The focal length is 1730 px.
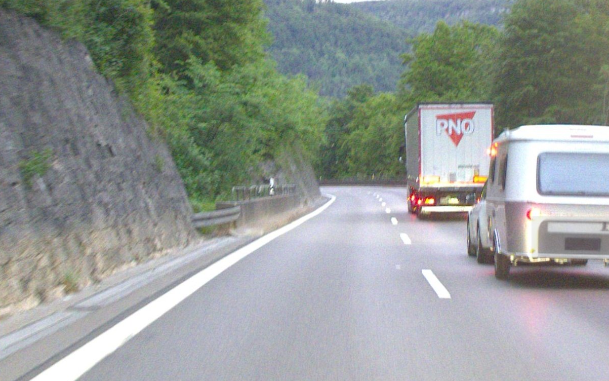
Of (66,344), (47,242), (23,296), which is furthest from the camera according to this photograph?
(47,242)

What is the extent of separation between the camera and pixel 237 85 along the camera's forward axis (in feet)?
262

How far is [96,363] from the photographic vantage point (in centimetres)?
1360

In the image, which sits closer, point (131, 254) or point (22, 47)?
point (22, 47)

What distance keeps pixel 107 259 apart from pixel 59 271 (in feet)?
11.7

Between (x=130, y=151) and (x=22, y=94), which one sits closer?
(x=22, y=94)

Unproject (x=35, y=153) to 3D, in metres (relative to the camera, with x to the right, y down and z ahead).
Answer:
(-3.38, -0.46, 21.81)

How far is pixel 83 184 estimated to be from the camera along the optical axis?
24.5m

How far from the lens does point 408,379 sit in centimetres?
1287

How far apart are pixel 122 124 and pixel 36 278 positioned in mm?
12193

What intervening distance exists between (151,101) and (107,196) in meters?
10.1

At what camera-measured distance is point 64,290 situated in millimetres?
20541

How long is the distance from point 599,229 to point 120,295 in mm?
6288

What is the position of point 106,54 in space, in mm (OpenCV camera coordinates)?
(-3702, -2519, 32317)

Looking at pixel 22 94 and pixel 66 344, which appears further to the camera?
pixel 22 94

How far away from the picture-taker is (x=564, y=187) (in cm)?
2274

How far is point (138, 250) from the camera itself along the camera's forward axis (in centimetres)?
2737

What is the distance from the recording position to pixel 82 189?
24216 millimetres

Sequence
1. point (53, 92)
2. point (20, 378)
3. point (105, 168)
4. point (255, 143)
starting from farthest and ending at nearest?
point (255, 143)
point (105, 168)
point (53, 92)
point (20, 378)

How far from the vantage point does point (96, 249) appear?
2372 centimetres

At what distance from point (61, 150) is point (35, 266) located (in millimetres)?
4761

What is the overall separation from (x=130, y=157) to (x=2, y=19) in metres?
7.58

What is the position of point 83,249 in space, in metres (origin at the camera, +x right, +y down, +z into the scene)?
(-2.89, 0.76, 22.73)
